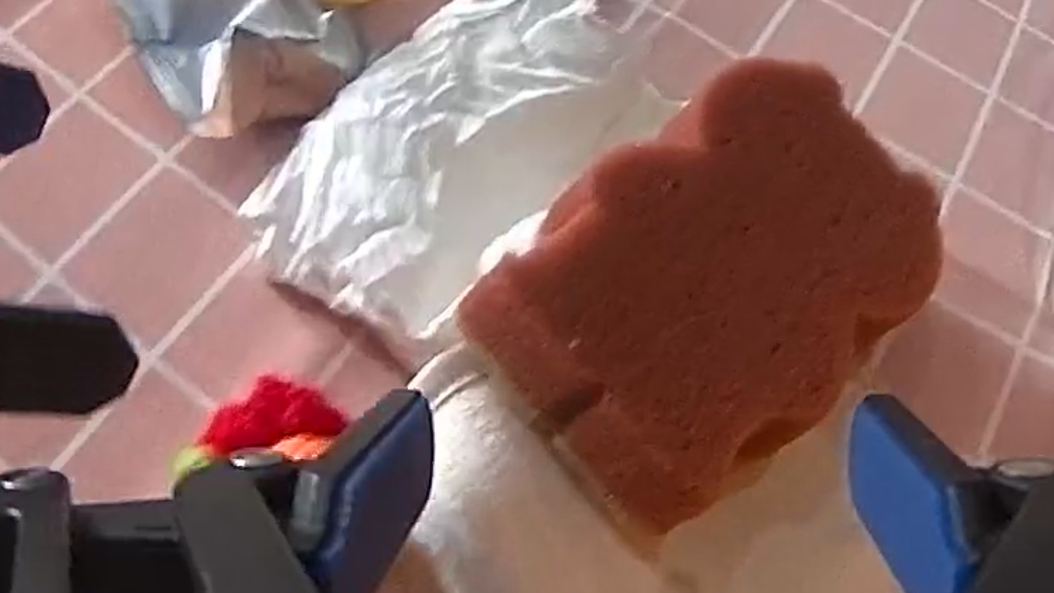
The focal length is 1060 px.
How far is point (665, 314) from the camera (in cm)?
21.7
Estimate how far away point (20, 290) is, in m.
0.241
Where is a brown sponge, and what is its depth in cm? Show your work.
Location: (704, 292)
Edge pixels: (604, 157), (827, 408)
Size in the image = √((827 - 604)² + (408 - 157)²) = 336 px
Real size ≈ 7.2 cm
Depth = focal length · real size / size in the image = 1060 · 7.2 / 336 = 22.7 cm
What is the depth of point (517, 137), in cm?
27.0
